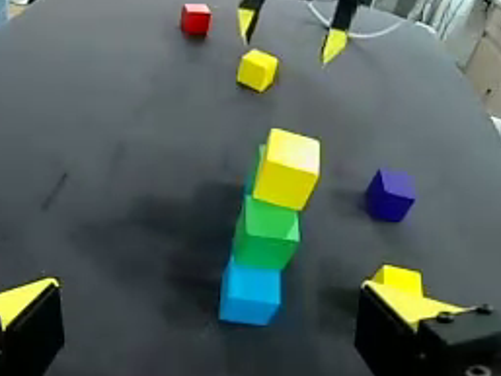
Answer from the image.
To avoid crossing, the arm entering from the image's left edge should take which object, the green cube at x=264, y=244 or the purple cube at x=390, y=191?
the green cube
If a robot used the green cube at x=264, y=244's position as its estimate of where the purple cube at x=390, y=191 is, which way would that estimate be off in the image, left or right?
left
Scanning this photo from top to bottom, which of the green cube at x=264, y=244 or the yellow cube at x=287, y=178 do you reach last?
the green cube
